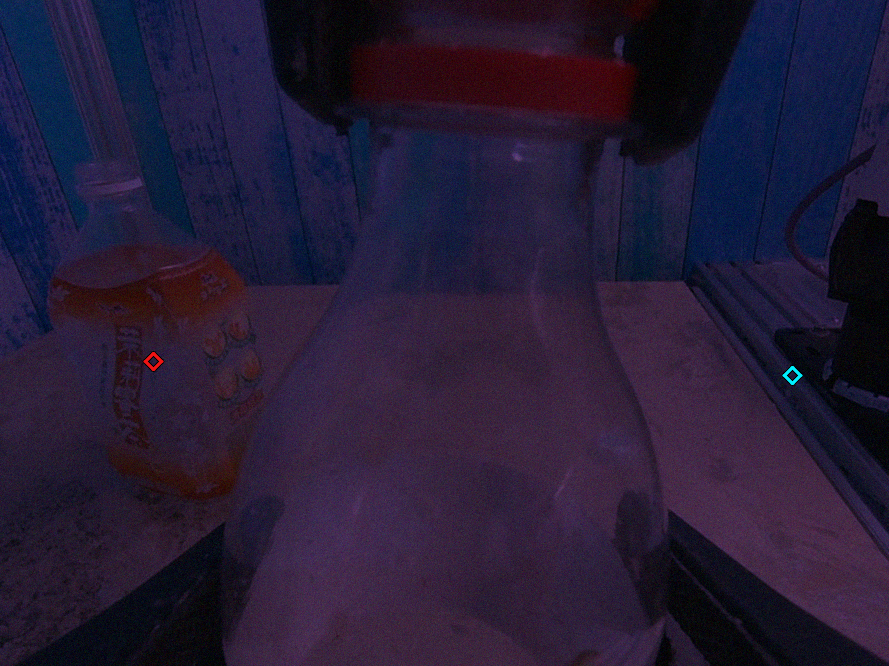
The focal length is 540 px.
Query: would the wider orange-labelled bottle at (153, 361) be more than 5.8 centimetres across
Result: yes
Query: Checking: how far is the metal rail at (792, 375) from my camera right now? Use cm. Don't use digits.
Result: forty-two centimetres
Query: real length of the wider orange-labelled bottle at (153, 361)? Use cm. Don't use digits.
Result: nineteen centimetres
